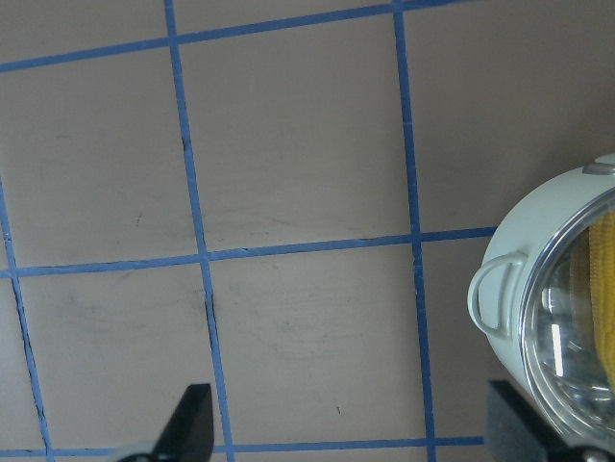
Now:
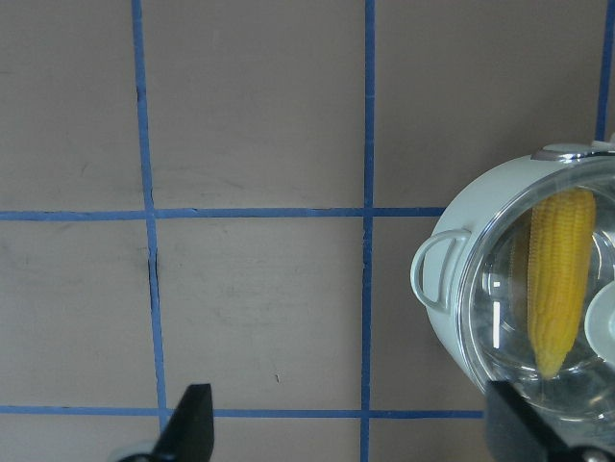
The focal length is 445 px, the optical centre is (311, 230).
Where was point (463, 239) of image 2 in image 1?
[520, 263]
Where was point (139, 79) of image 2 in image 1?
[184, 130]
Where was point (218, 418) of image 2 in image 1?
[283, 452]
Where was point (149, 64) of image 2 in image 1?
[192, 115]
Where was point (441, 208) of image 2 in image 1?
[491, 228]
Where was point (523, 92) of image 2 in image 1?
[566, 103]
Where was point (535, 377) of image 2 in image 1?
[608, 397]
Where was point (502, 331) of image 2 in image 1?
[568, 352]
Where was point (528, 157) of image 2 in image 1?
[580, 170]
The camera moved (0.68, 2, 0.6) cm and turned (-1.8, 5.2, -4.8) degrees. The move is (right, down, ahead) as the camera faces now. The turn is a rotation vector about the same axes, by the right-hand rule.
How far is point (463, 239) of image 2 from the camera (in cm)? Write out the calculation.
Same point in image 1: (520, 263)
Lens distortion: small
Corrected for the turn = (520, 263) rotated by (1.8, -5.2, 4.8) degrees = (469, 263)
Disparity in y = 263 − 239 = 24 px
Pixels from centre = 263 − 230 = 33 px
Depth = (focal length × move down − pixels from centre × move ahead) ÷ disparity = (445 × 2 − 33 × 0.6) ÷ 24 = (890 − 19.8) ÷ 24 = 870.2 ÷ 24 = 36.3 cm
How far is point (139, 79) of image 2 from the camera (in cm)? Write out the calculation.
Same point in image 1: (184, 130)
Lens distortion: small
Corrected for the turn = (184, 130) rotated by (1.8, -5.2, 4.8) degrees = (148, 100)
Disparity in y = 100 − 79 = 21 px
Pixels from centre = 100 − 230 = -130 px
Depth = (focal length × move down − pixels from centre × move ahead) ÷ disparity = (445 × 2 − (-130) × 0.6) ÷ 21 = (890 − (-78)) ÷ 21 = 968 ÷ 21 = 46.1 cm
